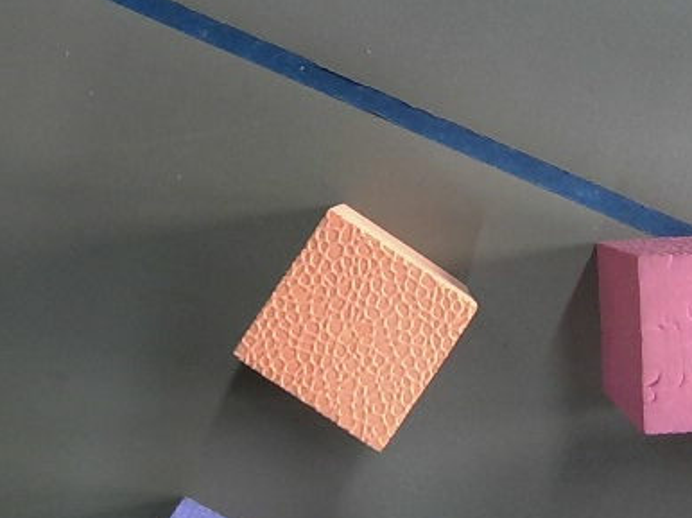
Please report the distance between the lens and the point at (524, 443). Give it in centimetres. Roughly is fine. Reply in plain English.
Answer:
The camera is separated from the point at (524, 443) by 34 cm.
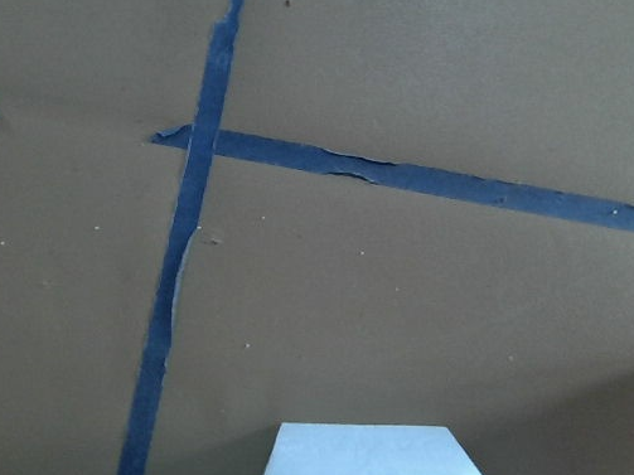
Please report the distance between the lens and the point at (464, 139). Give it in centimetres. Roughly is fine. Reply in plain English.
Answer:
The camera is separated from the point at (464, 139) by 22 cm.
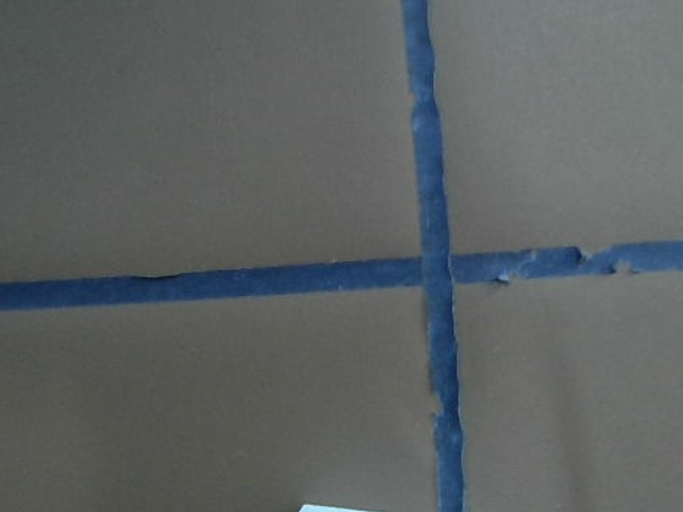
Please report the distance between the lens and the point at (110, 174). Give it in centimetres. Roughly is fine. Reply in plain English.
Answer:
The camera is separated from the point at (110, 174) by 24 cm.
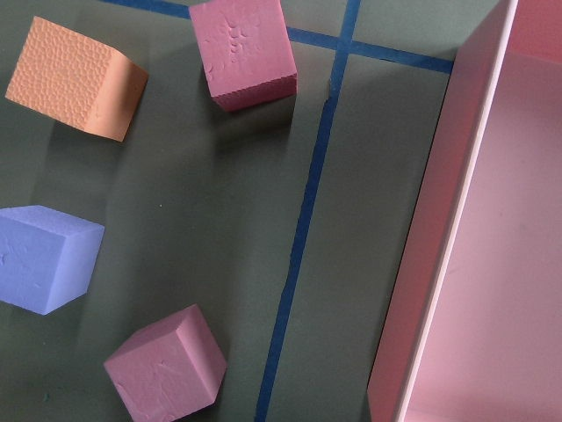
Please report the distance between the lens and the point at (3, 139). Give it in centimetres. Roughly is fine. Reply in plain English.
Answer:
The camera is separated from the point at (3, 139) by 34 cm.
